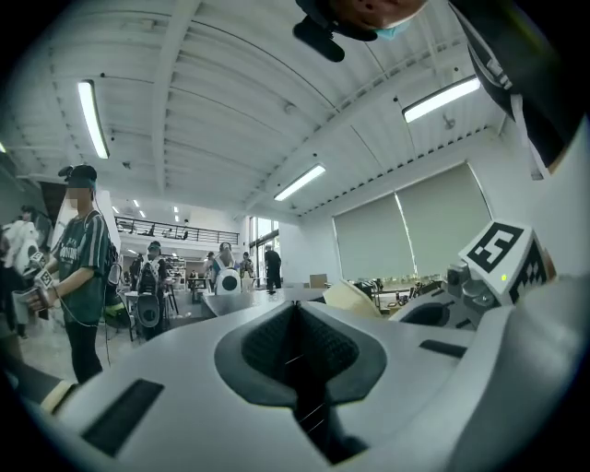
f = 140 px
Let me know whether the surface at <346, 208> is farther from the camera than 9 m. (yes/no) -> No
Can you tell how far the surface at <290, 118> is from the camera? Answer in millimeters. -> I'd say 1626 mm.
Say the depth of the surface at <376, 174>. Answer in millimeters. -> Somewhere near 2987 mm.
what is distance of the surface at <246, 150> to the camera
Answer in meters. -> Approximately 2.100 m.
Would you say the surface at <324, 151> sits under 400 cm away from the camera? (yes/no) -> Yes
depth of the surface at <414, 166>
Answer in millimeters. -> Close to 2472 mm.
